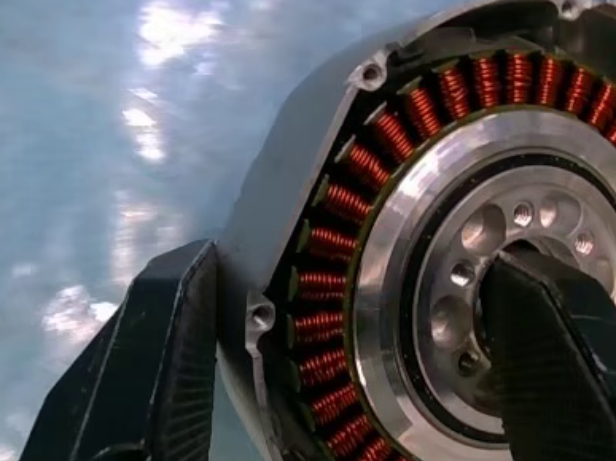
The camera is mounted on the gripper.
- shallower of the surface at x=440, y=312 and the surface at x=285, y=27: the surface at x=440, y=312
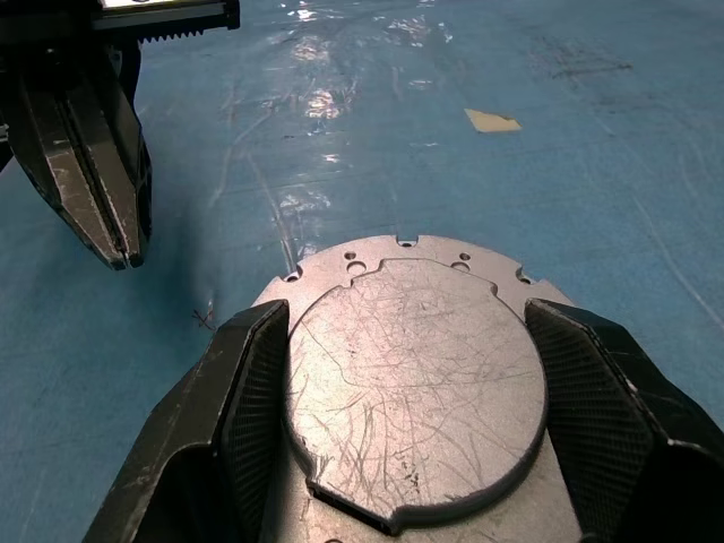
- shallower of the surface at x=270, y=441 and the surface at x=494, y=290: the surface at x=270, y=441
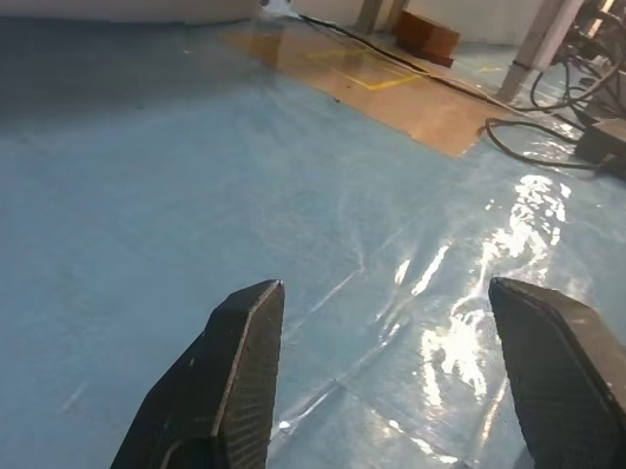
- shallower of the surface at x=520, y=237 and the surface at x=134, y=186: the surface at x=134, y=186
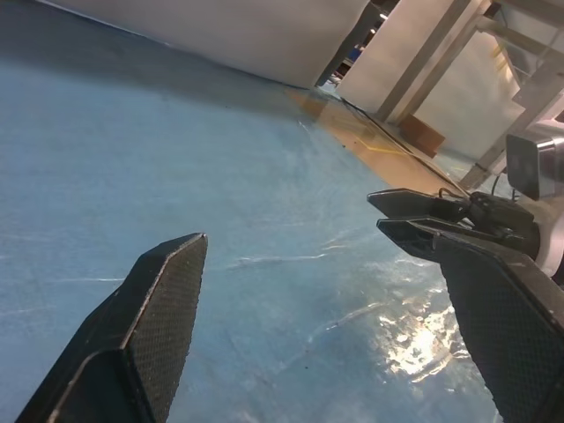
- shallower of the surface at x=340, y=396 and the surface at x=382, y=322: the surface at x=340, y=396
